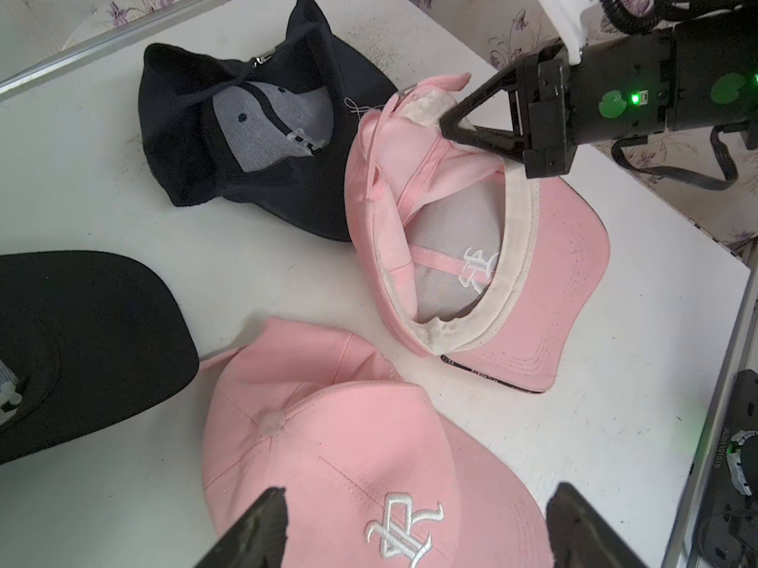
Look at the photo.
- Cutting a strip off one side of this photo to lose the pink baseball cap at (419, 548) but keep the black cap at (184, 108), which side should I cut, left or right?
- right
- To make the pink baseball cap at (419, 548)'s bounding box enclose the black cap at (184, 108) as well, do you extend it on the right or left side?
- left
